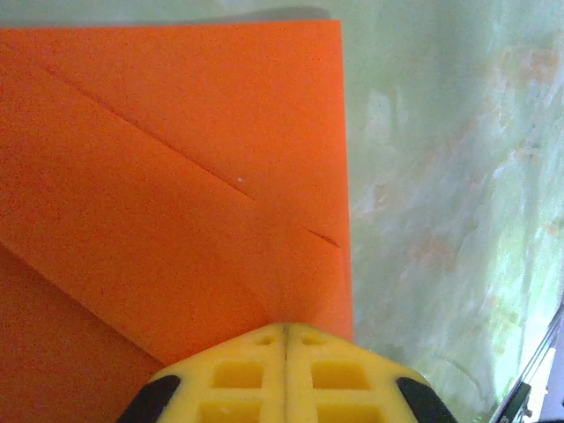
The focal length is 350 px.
Measured from the camera, the green table located at column 458, row 219 is 6.5 in away.
Measured from the camera, the spot at pixel column 357, row 92 is 3.8 in away.
Measured from the camera, the spot at pixel column 203, row 174 is 2.7 in away.
Measured from the camera, the spot at pixel column 80, row 40 is 2.0 in away.
